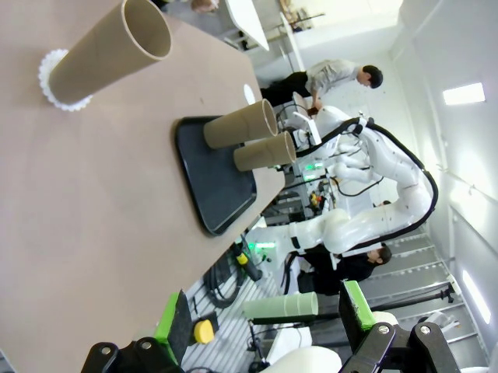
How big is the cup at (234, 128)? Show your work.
Physical span ~ 17.3 cm
Opposite edges: (205, 139), (274, 115)
Apparent span = sqrt((274 - 205)**2 + (139 - 115)**2) = 73 px
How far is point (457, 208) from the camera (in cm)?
316.9
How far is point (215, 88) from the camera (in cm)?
76.4
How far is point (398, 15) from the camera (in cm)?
306.5
